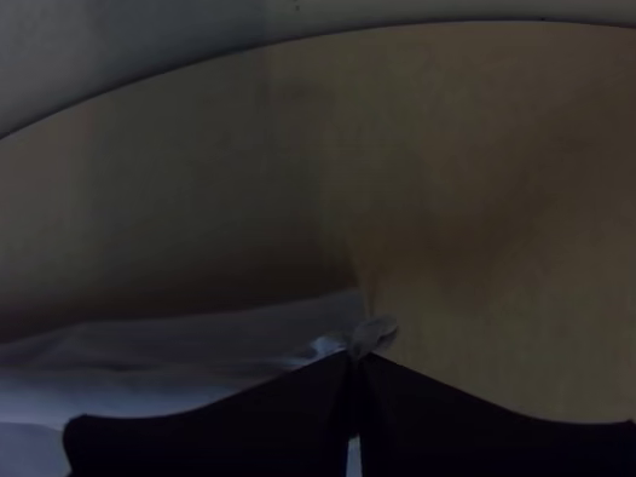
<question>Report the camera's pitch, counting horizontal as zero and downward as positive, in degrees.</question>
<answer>73</answer>
